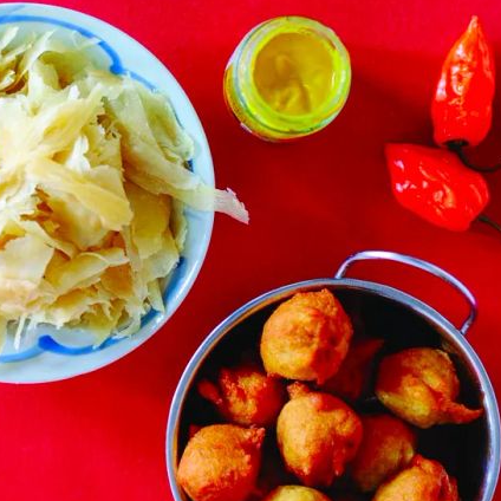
the fried dough ball at (422, 388) camera range: 55.2 centimeters
estimated depth of the glass jar: 58.4 centimeters
estimated depth of the red scotch bonnet pepper at (464, 93): 59.4 centimeters
closer: point (44, 488) or the shredded flatbread: The shredded flatbread
real distance the fried dough ball at (422, 388) to the glass jar at (287, 78): 15.6 centimeters
point (80, 280) z distance from camera: 53.8 centimeters
depth to point (404, 310): 56.5 centimeters
